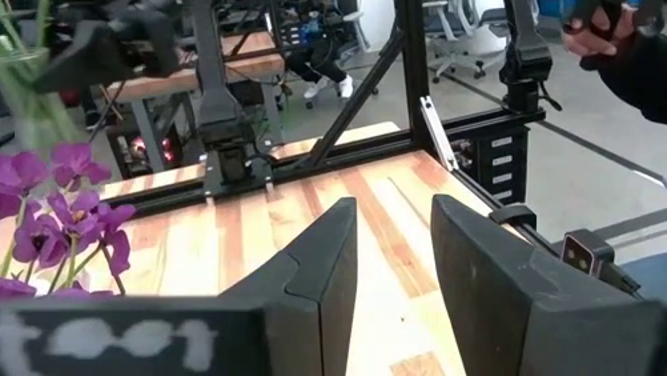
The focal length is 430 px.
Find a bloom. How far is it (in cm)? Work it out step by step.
Position in the image: (16, 171)
Edges: (17, 155), (17, 194)
Size in the image = 194 − 155 = 39 px
Real size ≈ 1.9 cm
Distance from the camera = focal length × real size ÷ size in the image = 430 × 1.9 ÷ 39 = 20.9 cm
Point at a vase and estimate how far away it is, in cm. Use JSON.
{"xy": [45, 128], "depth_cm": 37.6}
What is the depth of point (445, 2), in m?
4.162
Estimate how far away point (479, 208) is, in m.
0.654
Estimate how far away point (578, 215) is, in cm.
210.3
